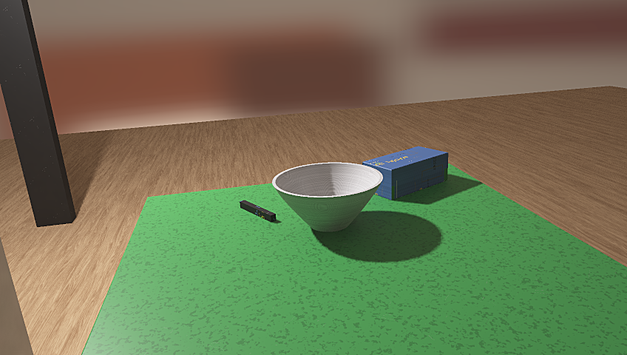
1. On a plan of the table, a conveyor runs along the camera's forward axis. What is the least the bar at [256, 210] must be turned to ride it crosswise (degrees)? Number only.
50
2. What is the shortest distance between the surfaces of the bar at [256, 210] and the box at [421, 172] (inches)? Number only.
6.7
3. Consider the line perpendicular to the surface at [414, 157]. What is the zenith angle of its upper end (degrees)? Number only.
0
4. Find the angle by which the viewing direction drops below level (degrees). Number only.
18
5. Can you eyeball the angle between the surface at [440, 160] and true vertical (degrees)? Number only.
1
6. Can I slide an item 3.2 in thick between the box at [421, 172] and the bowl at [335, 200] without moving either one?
no
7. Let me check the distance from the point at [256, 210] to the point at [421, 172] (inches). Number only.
10.4
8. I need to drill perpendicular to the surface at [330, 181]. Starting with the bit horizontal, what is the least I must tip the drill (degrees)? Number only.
34
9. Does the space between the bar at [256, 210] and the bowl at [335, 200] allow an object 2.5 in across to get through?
no
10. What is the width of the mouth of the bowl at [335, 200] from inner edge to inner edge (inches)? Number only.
5.4
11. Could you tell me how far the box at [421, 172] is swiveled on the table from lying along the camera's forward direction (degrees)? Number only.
54
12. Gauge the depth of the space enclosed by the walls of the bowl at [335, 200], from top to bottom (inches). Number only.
2.3
